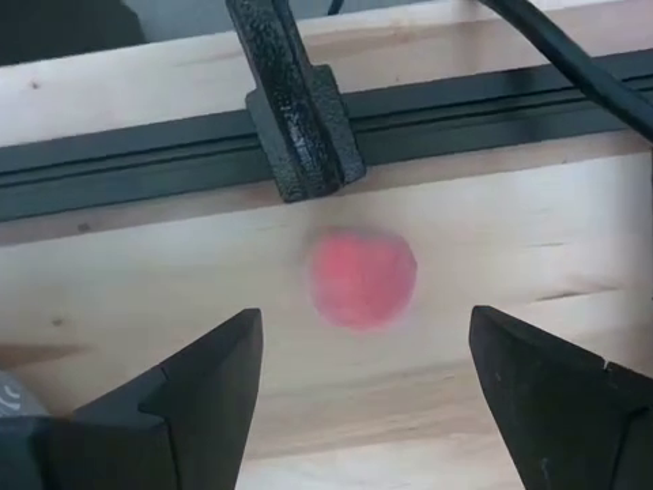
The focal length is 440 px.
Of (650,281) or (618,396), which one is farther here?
(650,281)

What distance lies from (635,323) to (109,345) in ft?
0.585

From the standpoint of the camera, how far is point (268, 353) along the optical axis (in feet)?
0.489

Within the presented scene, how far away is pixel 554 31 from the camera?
0.114 metres

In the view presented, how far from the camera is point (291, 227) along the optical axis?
0.142 m

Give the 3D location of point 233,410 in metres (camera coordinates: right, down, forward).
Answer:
(-0.017, 0.031, 0.081)

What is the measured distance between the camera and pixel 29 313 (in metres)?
0.146

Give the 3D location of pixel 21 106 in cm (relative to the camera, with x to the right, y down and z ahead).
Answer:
(-9.4, -4.2, 13.4)

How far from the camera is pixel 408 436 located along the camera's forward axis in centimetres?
15.4

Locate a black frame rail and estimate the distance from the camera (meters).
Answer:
(161, 162), 0.122 meters

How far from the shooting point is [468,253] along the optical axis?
0.473 feet

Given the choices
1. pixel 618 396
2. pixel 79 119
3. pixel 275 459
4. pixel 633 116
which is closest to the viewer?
pixel 618 396

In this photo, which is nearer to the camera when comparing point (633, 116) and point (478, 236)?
point (633, 116)

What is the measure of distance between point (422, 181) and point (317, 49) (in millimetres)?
52

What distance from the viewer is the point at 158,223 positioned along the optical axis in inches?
5.58

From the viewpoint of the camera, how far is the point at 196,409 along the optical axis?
0.211 ft

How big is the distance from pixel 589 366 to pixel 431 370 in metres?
0.082

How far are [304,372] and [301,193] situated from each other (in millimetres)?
67
